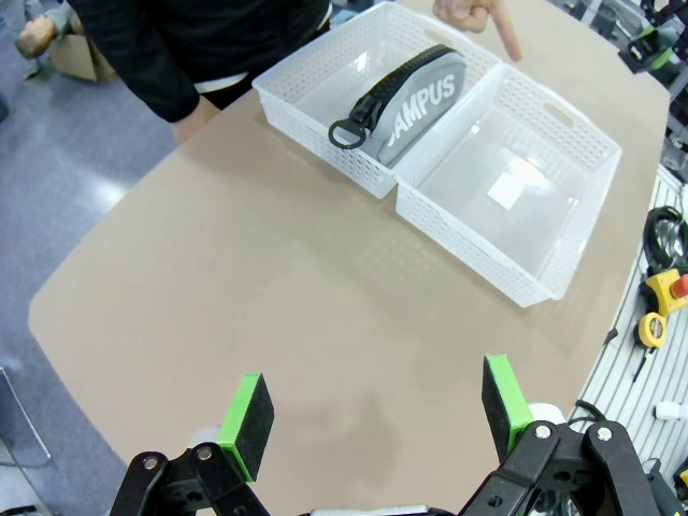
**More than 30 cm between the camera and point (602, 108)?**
Yes

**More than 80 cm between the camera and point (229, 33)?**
No

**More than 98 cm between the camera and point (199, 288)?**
No

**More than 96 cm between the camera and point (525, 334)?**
No

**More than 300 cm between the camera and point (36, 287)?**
No

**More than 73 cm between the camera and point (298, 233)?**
No

